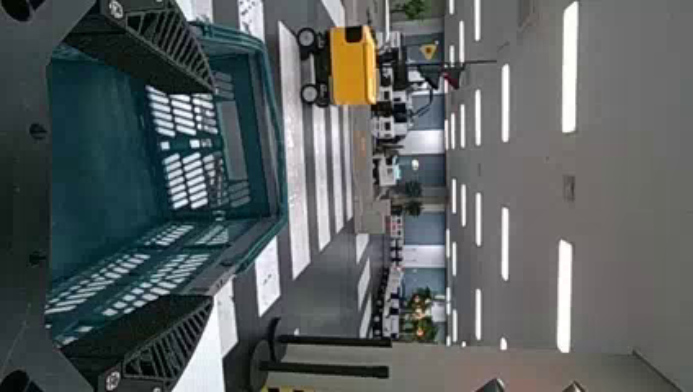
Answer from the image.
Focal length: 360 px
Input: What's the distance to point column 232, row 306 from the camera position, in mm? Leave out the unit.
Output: 2094
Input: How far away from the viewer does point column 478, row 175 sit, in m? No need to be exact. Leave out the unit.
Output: 8.28
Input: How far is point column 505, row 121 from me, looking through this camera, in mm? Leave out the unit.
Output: 5840
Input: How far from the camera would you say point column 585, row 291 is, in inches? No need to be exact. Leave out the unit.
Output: 132
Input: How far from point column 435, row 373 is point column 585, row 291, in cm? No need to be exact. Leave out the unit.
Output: 186
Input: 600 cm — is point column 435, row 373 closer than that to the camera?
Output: yes
